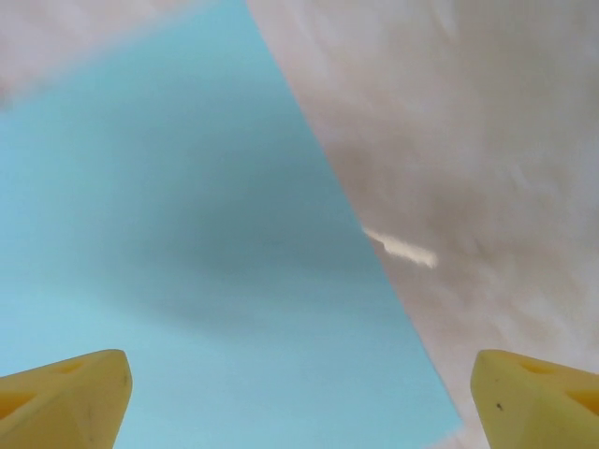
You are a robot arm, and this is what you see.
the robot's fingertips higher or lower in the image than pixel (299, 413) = higher
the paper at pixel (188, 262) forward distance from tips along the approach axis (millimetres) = 45
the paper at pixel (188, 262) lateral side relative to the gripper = left
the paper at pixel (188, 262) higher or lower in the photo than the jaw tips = higher
